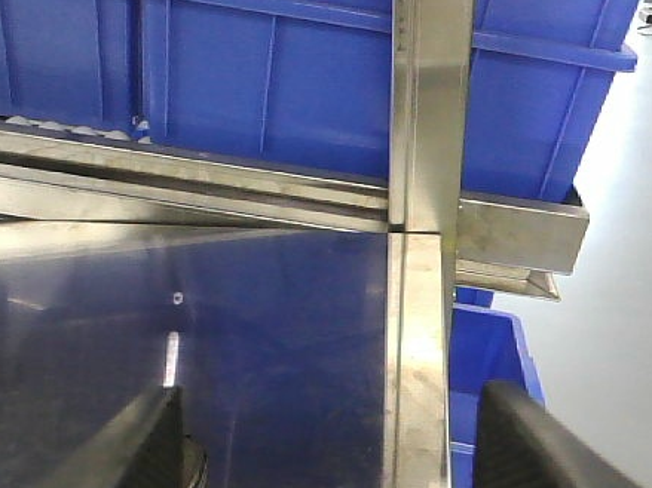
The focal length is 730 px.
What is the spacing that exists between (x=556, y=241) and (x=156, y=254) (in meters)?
0.390

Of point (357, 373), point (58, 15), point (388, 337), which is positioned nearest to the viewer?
point (357, 373)

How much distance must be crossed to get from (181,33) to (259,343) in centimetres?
34.0

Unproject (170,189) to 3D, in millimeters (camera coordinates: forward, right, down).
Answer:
(736, -155, -55)

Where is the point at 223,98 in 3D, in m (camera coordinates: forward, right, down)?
(0.752, -0.104, -0.148)

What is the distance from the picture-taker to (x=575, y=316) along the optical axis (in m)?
1.885

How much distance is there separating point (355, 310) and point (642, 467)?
3.583ft

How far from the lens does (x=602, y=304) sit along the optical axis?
1.927 metres

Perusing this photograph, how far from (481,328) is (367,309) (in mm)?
825

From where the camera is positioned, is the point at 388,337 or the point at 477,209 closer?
the point at 388,337

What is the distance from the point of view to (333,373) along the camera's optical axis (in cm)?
51.6

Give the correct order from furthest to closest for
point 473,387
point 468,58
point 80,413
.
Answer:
point 473,387 > point 468,58 > point 80,413

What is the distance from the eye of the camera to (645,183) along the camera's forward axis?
2.572m

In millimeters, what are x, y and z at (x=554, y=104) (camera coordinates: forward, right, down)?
(717, 221, -135)

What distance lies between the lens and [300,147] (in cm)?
77.0

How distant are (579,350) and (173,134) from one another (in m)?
1.302

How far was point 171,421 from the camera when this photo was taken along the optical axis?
0.110 meters

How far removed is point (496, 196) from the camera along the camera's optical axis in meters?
0.751

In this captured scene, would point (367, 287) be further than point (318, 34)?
No

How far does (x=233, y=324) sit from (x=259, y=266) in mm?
89

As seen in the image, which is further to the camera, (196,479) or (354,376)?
(354,376)

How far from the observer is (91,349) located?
1.777 ft

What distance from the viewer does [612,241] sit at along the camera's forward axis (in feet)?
7.328
